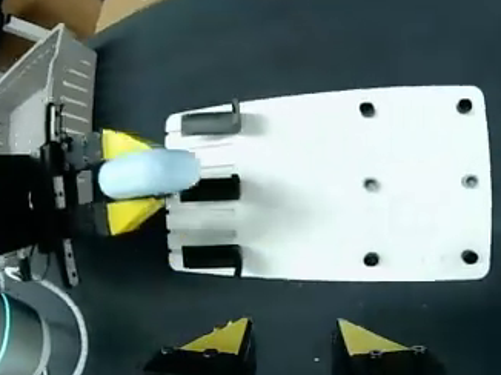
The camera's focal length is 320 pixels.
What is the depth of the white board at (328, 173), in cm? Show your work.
Real span ~ 15.8 cm
Endpoints: (328, 92), (328, 280)
Span in the image = 280 - 92 = 188 px
Distance = focal length * real span / span in the image = 320 * 15.8 / 188 = 26.9 cm
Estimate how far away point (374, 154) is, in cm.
25.2
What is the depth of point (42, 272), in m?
0.409
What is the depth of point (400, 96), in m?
0.244
